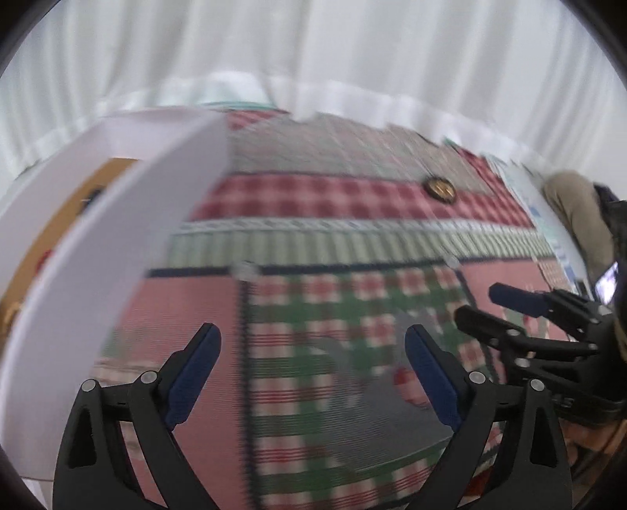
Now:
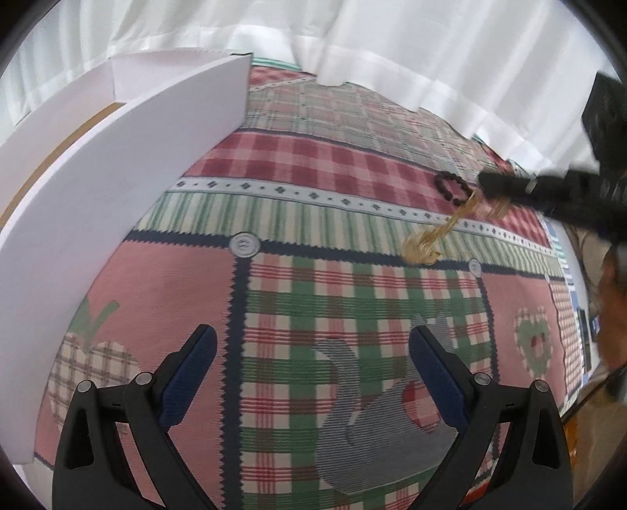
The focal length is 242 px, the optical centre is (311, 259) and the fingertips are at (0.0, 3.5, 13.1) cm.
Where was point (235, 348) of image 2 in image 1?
[242, 353]
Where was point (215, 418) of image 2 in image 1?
[229, 410]
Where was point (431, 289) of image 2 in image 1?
[410, 286]
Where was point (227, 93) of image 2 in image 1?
[211, 146]
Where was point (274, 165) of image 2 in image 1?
[262, 202]
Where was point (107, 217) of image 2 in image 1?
[128, 259]
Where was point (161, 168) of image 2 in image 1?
[167, 216]
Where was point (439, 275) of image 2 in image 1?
[416, 274]
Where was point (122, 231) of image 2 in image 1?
[140, 270]
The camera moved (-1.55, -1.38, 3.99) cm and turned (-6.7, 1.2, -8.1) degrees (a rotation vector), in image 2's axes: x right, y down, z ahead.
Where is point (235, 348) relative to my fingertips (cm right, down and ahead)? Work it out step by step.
Same point in image 1: (242, 353)
Lens distortion: small
With the camera's turn undone = (242, 353) rotated by (6.7, -1.2, 8.1) degrees = (229, 312)
Disparity in y = 312 - 348 = -36 px
Pixels from centre = 312 - 259 = 53 px
Depth = (focal length × move down - pixels from centre × move ahead) / disparity = (242 × (-1.38) - 53 × 3.99) / (-36) = (-333.96 - 211.47) / (-36) = -545.43 / (-36) = 15.2 cm
Right of the camera ≈ -5.2 cm
Down from the camera ≈ 6.0 cm
Offset = (right, down, depth) - fingertips = (-5.2, 6.0, 15.2) - (0.0, 3.5, 13.1) = (-5.2, 2.5, 2.1) cm
Between the fingers? no
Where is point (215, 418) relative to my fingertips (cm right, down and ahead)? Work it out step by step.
Same point in image 1: (229, 410)
Lens distortion: too large to triangulate
Estimated depth ≈ 12.1 cm
Right of the camera ≈ -6.1 cm
Down from the camera ≈ 10.0 cm
Offset = (right, down, depth) - fingertips = (-6.1, 10.0, 12.1) - (0.0, 3.5, 13.1) = (-6.1, 6.5, -1.0) cm
Between the fingers? no
